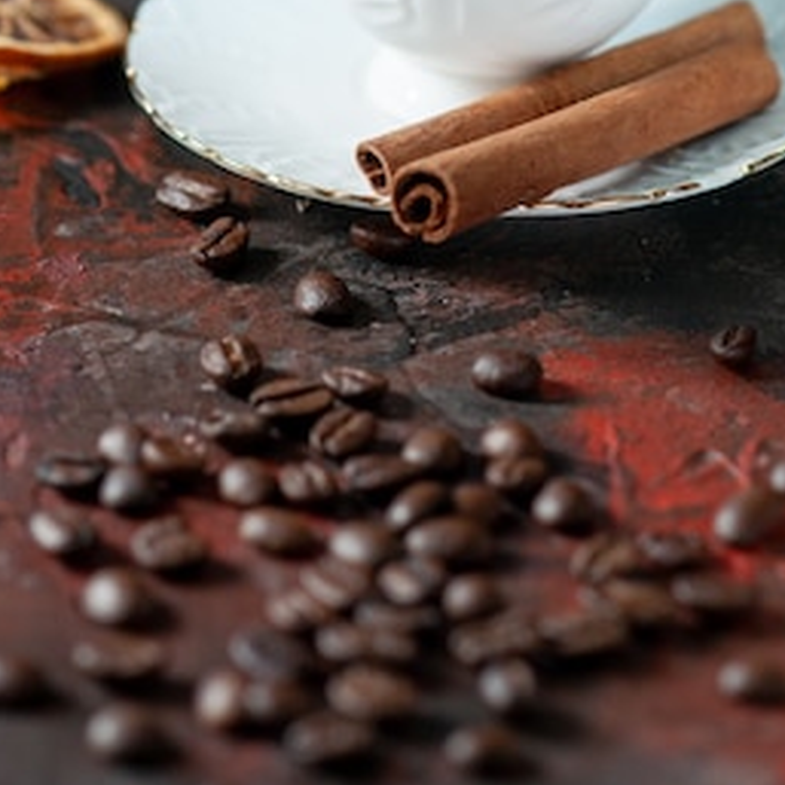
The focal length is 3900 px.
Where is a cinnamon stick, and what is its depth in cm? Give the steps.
Pixel: (554, 90)
Endpoints: (361, 166), (755, 10)
Size in the image = √((755 - 361)² + (166 - 10)²) = 424 px
True size ≈ 8.3 cm
Distance from the camera = focal length × true size / size in the image = 3900 × 8.3 / 424 = 76.3 cm
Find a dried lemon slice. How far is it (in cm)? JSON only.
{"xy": [4, 16], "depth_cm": 82.6}
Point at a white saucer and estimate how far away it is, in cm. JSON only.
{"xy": [316, 71], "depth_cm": 79.0}
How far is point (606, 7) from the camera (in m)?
0.767
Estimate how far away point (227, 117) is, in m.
0.768
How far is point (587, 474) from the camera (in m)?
0.688
